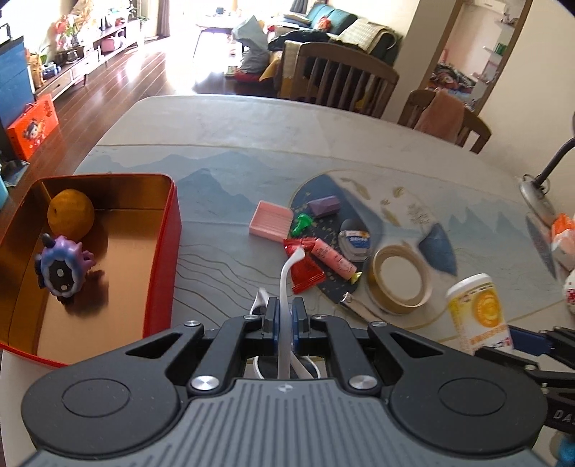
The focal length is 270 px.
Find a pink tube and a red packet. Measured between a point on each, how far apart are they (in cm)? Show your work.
Pink tube: pixel (322, 250), depth ≈ 27.5 cm
Red packet: pixel (308, 274), depth ≈ 25.5 cm
Gap in the image plane ≈ 2.8 cm
Depth gap = 27.5 − 25.5 = 2.0 cm
Distance = √(gap in the image plane² + depth gap²) = √(2.8² + 2.0²) = 3.4 cm
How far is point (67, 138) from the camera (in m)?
1.406
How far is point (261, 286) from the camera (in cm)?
25.4
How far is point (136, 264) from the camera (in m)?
0.236
